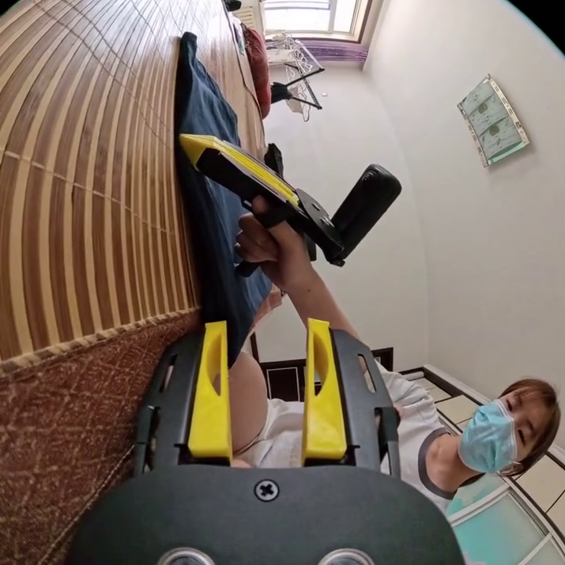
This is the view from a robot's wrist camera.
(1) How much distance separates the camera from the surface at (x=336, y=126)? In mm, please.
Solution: Its depth is about 3564 mm.
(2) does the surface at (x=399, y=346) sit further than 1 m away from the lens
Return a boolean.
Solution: True
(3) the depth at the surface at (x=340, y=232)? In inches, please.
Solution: It's 15.1 in away.
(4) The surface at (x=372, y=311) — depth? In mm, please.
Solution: Somewhere near 3666 mm.
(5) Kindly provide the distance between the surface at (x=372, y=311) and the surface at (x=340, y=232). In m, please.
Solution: Somewhere around 3.629 m.
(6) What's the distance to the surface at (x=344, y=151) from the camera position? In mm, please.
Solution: Around 3595 mm.
